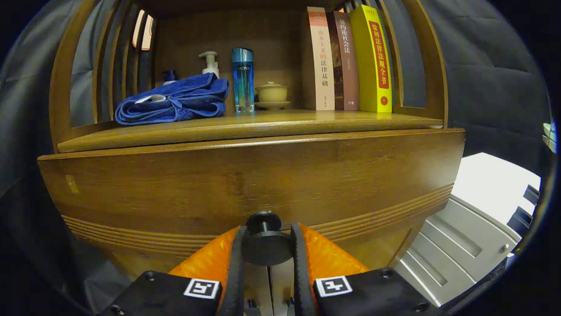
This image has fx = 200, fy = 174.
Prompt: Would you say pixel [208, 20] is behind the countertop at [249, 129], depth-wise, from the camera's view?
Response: Yes.

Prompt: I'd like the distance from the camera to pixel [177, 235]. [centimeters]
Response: That's 14.9 cm.

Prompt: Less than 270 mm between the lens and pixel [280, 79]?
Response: No.

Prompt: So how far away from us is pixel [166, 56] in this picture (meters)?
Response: Roughly 0.408 m from the viewpoint.

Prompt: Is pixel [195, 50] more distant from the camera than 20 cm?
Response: Yes.

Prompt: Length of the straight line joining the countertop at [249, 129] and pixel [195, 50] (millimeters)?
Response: Just about 443 mm.

